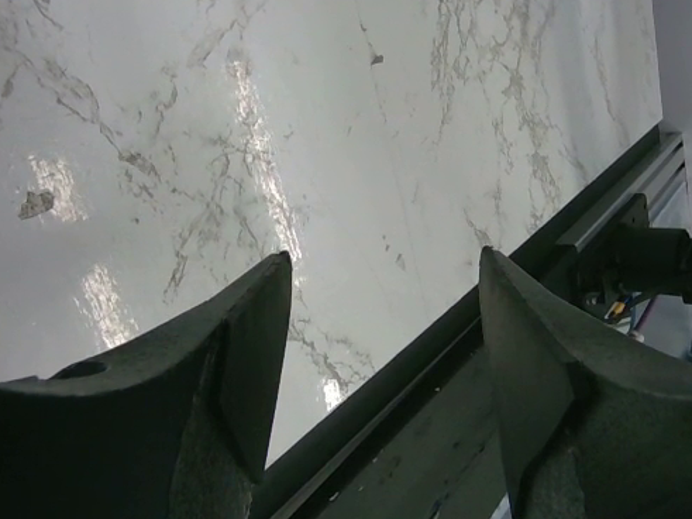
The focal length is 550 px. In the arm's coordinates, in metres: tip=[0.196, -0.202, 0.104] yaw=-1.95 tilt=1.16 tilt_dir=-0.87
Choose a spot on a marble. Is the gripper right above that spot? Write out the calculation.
Marble: at (207, 62)
Where the gripper would land: (200, 254)
Error right in the image ≈ -0.001 m
Error up in the image ≈ 0.075 m
Image right, in the arm's axes = (cos(yaw), sin(yaw)) = (cos(-1.95), sin(-1.95)) = (-0.370, -0.929)
Image up, in the arm's axes = (-sin(yaw), cos(yaw)) = (0.929, -0.370)
Move = error right × image right + error up × image up = -0.001 × (-0.370, -0.929) + 0.075 × (0.929, -0.370) = (0.070, -0.027) m
Target = tip + move = (0.196, -0.202) + (0.070, -0.027) = (0.266, -0.229) m
Length of the move = √(0.070² + (-0.027)²) = 0.075 m
Lined up (within 0.02 m)? 0.075 ≥ 0.02, so no
